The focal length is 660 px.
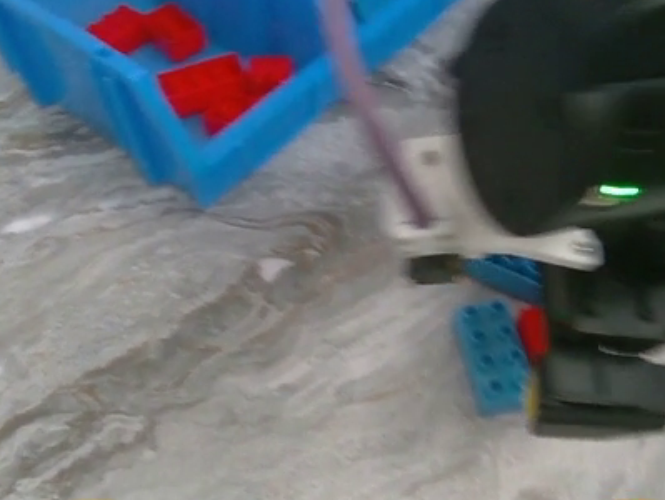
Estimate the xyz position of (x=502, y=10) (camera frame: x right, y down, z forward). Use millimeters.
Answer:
(38, -54, 150)

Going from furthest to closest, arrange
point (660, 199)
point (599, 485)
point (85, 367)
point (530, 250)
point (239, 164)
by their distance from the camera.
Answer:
point (239, 164)
point (85, 367)
point (599, 485)
point (530, 250)
point (660, 199)

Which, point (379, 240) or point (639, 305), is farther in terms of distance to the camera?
point (379, 240)

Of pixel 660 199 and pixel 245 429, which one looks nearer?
pixel 660 199

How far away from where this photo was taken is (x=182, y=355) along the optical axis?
39.4 cm

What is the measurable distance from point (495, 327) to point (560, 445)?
0.07 meters

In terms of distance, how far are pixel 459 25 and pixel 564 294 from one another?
394mm

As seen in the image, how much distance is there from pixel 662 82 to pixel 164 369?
12.68 inches

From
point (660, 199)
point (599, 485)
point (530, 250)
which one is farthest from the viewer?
point (599, 485)

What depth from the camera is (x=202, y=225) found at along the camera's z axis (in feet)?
1.49

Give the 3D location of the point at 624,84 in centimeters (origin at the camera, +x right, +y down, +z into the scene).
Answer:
(6.0, -3.4, 13.4)

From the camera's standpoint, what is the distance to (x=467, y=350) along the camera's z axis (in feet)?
1.20

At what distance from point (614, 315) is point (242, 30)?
0.39m

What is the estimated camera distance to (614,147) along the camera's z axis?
0.14 metres

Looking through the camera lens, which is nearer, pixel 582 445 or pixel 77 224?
pixel 582 445

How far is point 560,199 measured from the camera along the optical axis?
0.468ft

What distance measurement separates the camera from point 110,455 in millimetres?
359

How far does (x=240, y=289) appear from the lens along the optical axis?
42.0 centimetres

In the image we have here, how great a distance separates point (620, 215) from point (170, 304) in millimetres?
314

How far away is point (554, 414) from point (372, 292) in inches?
7.08

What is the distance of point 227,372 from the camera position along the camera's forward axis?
38.6 cm

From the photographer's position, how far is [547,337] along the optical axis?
9.66 inches

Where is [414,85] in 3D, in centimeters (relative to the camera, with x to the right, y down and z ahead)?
(6.5, -13.0, 52.8)
